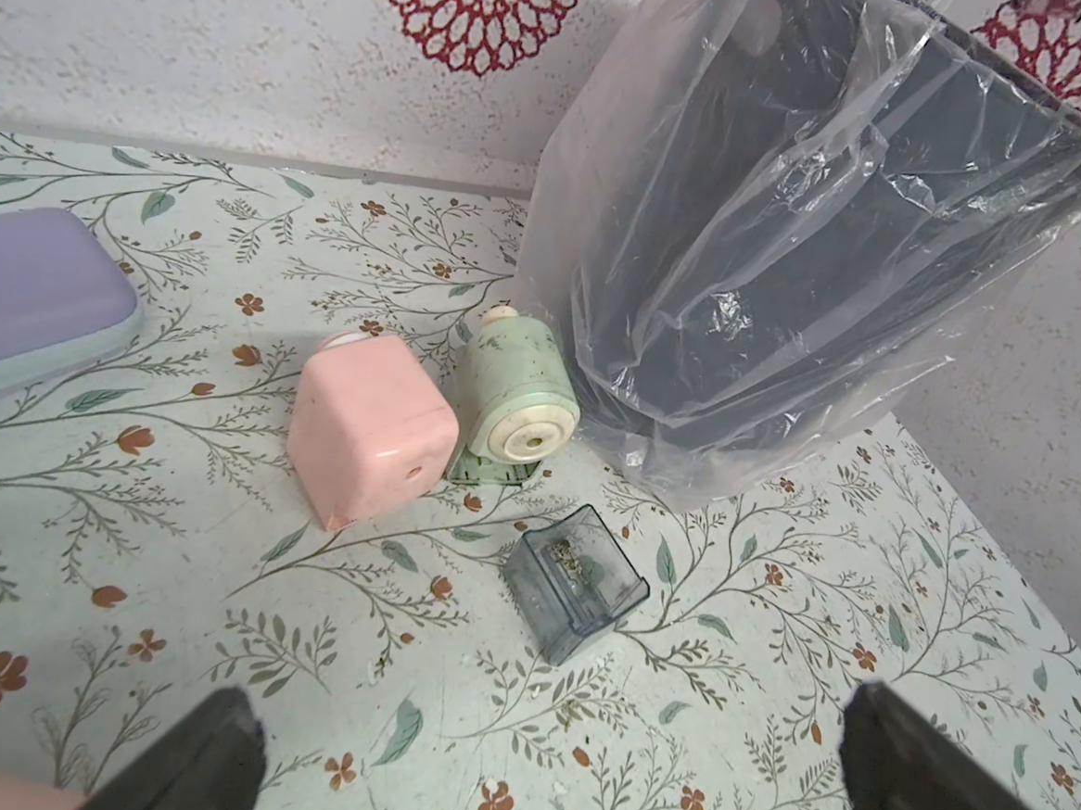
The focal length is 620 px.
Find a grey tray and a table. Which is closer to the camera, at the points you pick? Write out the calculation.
Grey tray: at (574, 586), depth ≈ 34.8 cm
Table: at (683, 778), depth ≈ 30.9 cm
Depths: 30.9 < 34.8
Closer to the camera: table
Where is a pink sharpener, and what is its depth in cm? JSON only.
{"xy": [369, 426], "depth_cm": 26.9}
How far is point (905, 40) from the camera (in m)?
0.246
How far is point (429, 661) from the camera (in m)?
0.294
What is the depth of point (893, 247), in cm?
28.4
